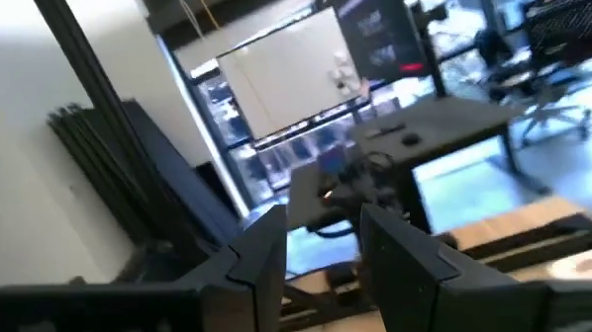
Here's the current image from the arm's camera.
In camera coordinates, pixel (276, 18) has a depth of 3.112 m.
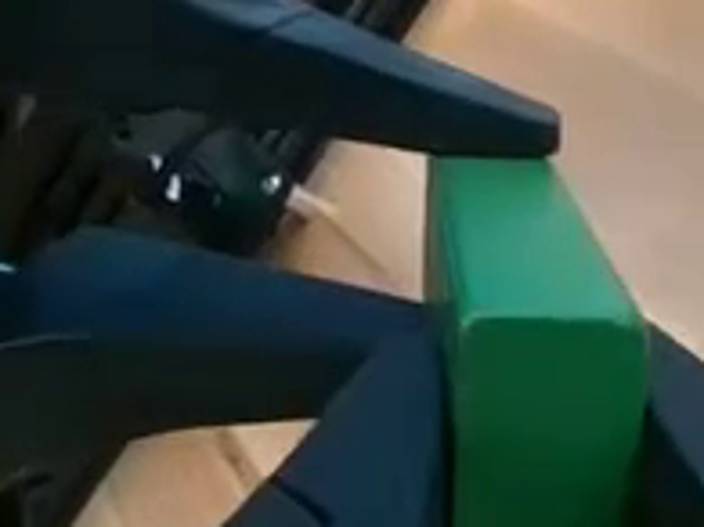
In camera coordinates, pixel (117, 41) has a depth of 0.134 m.
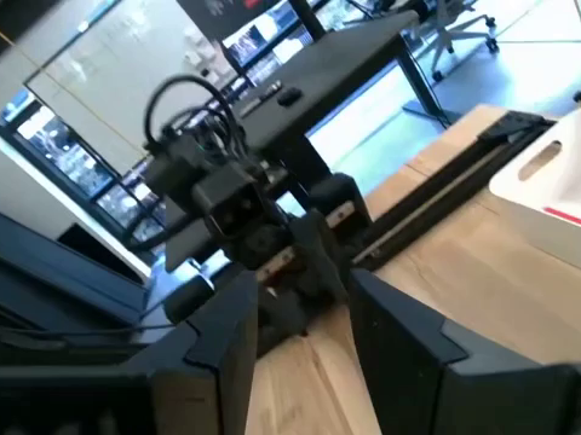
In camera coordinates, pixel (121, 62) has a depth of 2.682 m.
